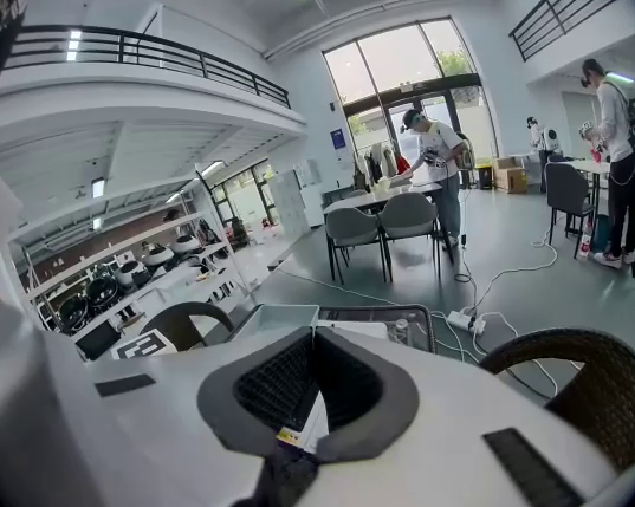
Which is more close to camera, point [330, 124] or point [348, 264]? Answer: point [348, 264]
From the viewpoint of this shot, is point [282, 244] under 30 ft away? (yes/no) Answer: Yes
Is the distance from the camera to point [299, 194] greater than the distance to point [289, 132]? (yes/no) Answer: Yes
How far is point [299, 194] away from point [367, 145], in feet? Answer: 6.8
